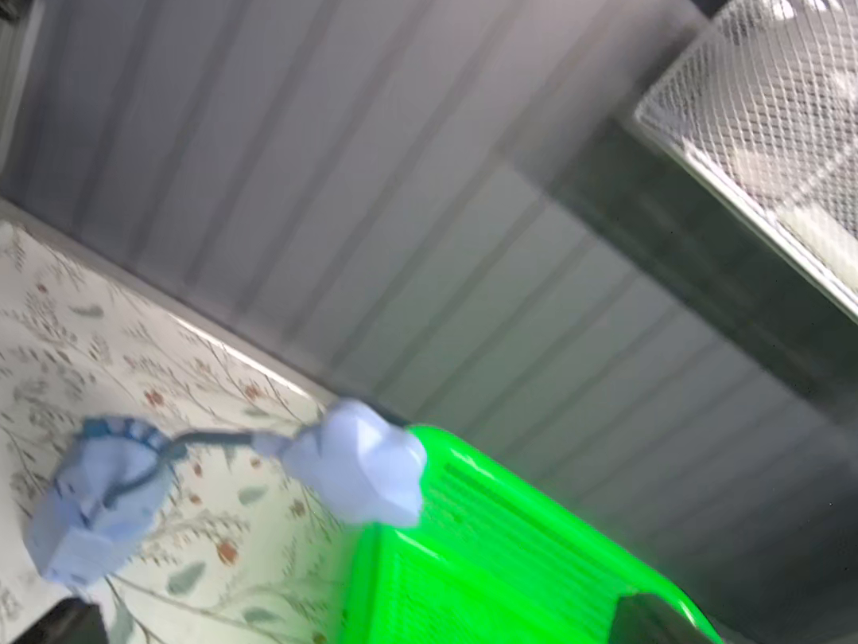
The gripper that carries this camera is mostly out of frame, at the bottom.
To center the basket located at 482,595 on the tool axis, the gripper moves 11.6cm to the right and 33.4cm down.
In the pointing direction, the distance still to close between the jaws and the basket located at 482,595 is 25.7cm.
